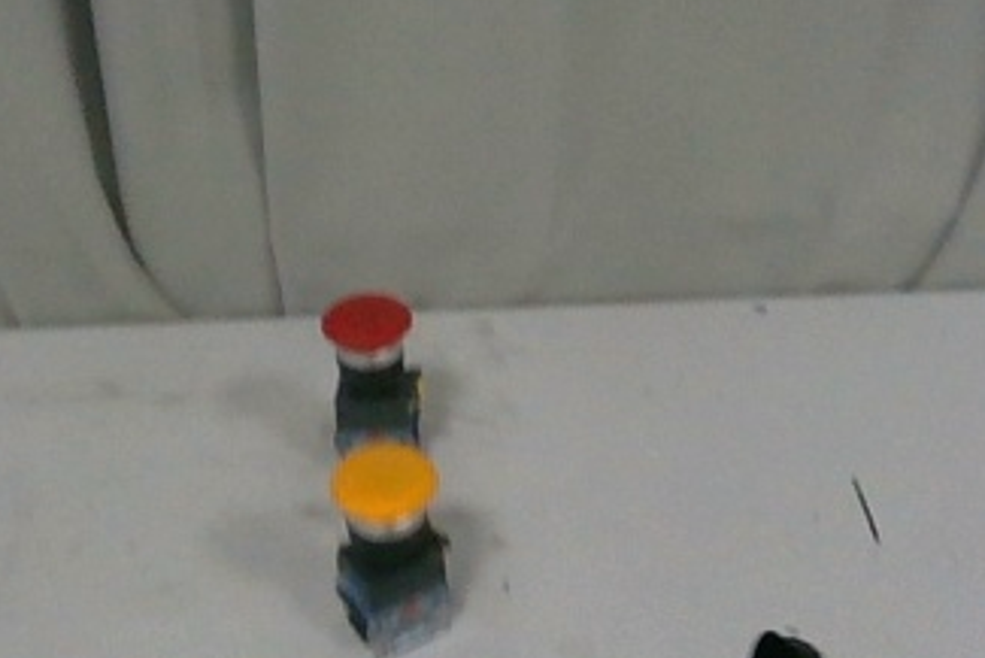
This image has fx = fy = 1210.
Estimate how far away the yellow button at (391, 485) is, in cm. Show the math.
True size ~ 3.6 cm
Edges: (331, 485), (434, 485)
Apparent size = 434 - 331 = 103 px
Distance from the camera = focal length * true size / apparent size = 1210 * 3.6 / 103 = 42.3 cm
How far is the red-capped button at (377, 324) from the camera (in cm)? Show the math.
True size ~ 3.6 cm
Edges: (322, 324), (410, 324)
Apparent size = 410 - 322 = 88 px
Distance from the camera = focal length * true size / apparent size = 1210 * 3.6 / 88 = 49.5 cm
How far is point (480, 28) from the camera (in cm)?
51.1
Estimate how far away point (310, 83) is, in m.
0.526
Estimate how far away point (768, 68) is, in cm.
52.8
